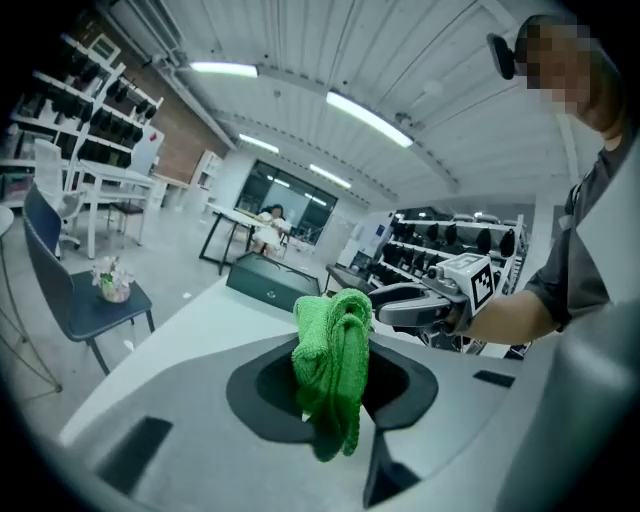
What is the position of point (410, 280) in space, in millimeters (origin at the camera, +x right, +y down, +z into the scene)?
(1143, 333, 1911)

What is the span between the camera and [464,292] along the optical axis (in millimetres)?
159

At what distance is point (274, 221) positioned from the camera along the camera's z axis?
107.37 inches

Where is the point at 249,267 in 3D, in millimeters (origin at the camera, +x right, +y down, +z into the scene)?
(-195, 29, 358)

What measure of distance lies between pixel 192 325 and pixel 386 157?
11.291 ft

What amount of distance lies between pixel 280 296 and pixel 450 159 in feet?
9.488

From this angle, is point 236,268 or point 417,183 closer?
point 236,268

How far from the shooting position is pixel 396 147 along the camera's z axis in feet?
7.018

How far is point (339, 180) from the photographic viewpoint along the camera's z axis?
153.09 inches

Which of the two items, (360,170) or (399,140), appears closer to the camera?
(399,140)

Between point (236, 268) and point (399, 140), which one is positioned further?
point (399, 140)

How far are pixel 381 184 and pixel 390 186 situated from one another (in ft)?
0.898

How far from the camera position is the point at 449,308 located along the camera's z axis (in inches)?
6.14

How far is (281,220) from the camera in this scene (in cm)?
287.6

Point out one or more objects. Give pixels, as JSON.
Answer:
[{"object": "bunched green cloth", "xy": [335, 360]}]

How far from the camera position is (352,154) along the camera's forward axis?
119.61 inches

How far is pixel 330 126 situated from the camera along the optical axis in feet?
7.730

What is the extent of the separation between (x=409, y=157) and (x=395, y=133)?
3.163 feet
